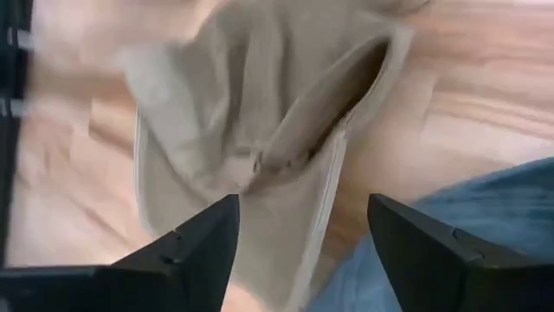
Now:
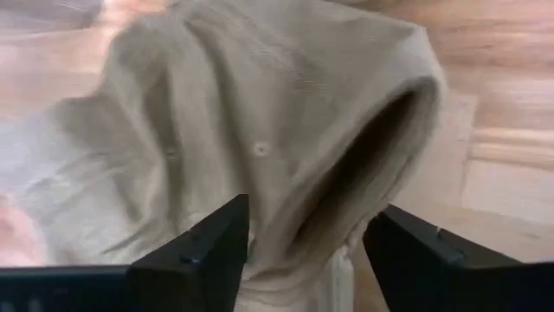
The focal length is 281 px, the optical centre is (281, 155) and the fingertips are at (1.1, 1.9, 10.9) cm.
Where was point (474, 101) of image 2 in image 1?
[435, 77]
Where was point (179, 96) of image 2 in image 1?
[252, 54]
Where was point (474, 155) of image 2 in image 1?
[432, 109]
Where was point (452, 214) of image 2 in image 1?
[414, 144]
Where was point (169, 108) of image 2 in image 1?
[243, 63]
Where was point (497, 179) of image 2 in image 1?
[446, 125]
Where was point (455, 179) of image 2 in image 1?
[419, 123]
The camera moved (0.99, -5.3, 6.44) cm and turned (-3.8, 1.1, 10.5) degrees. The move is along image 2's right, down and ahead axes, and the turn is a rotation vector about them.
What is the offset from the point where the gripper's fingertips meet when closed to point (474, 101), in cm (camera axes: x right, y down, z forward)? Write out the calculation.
In image 1: (435, 77)
Lens distortion: small
With the camera's turn undone = (435, 77) rotated by (3.8, -1.1, -10.5) degrees = (413, 31)
Parallax in y = 31 - 101 = -70 px
Pixels from centre = 31 - 155 = -124 px
Depth = (focal length * move down - pixels from centre * move ahead) / parallax = (281 * (-5.3) - (-124) * 6.44) / (-70) = (-1489.3 - (-798.56)) / (-70) = -690.74 / (-70) = 9.9 cm
Right of the camera = (x - centre x) * depth / focal length = (474 - 281) * 9.9 / 281 = 6.8 cm
Down from the camera = (y - centre y) * depth / focal length = (101 - 155) * 9.9 / 281 = -1.9 cm
From the fingertips = (right, down, depth) - fingertips = (6.8, -1.9, 9.9) - (1.1, 1.9, 10.9) = (5.7, -3.8, -1.0) cm
Between the fingers? no
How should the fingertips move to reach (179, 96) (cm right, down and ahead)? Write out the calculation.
In image 1: (252, 54)
Lens distortion: small
With the camera's turn undone = (252, 54) rotated by (3.8, -1.1, -10.5) degrees = (226, 40)
Parallax in y = 40 - 96 = -56 px
Pixels from centre = 40 - 155 = -115 px
Depth = (focal length * move down - pixels from centre * move ahead) / parallax = (281 * (-5.3) - (-115) * 6.44) / (-56) = (-1489.3 - (-740.6)) / (-56) = -748.7 / (-56) = 13.4 cm
Right of the camera = (x - centre x) * depth / focal length = (179 - 281) * 13.4 / 281 = -4.9 cm
Down from the camera = (y - centre y) * depth / focal length = (96 - 155) * 13.4 / 281 = -2.8 cm
From the fingertips = (right, down, depth) - fingertips = (-4.9, -2.8, 13.4) - (1.1, 1.9, 10.9) = (-6.0, -4.7, 2.5) cm
Between the fingers? no
